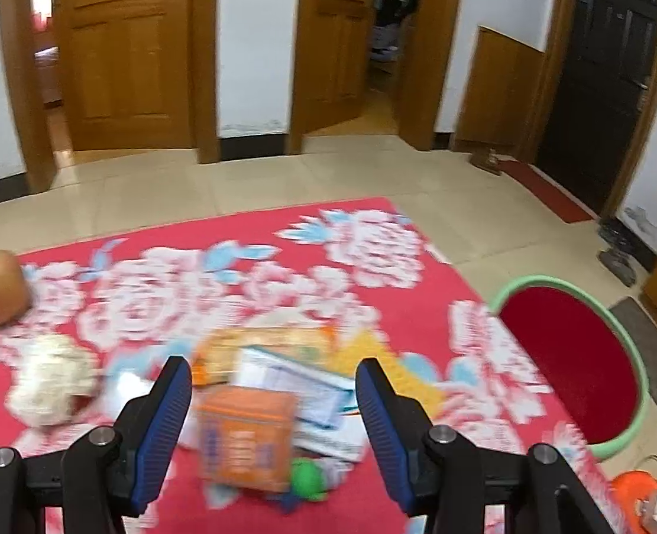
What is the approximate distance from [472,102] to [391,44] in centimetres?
167.2

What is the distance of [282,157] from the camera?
1.812 metres

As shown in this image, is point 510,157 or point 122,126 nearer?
point 122,126

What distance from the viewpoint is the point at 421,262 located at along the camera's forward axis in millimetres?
378

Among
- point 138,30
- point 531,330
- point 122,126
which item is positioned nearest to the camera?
point 531,330

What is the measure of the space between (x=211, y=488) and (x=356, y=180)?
5.382 feet

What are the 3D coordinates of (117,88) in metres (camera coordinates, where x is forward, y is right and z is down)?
(1.497, -1.063, -0.950)

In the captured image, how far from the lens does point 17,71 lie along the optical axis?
0.936 meters

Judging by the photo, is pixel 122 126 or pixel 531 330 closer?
pixel 531 330

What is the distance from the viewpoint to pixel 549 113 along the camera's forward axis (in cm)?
223.3

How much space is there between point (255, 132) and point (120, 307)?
1594 millimetres

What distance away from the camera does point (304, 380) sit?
20.4cm

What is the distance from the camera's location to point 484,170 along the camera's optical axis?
2.129 metres

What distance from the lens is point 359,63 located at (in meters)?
2.208

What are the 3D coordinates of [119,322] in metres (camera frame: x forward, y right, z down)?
(0.260, -0.170, 0.046)

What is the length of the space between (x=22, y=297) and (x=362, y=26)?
2.466 meters

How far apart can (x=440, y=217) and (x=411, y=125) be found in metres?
0.946

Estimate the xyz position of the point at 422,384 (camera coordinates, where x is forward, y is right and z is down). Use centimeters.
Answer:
(23.6, 6.6, 8.0)

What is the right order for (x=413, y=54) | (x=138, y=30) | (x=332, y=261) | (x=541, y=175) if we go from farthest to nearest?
1. (x=541, y=175)
2. (x=413, y=54)
3. (x=138, y=30)
4. (x=332, y=261)

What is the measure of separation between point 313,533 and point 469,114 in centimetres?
246.8

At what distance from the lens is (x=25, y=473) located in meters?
0.051

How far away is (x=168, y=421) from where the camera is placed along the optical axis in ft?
0.287
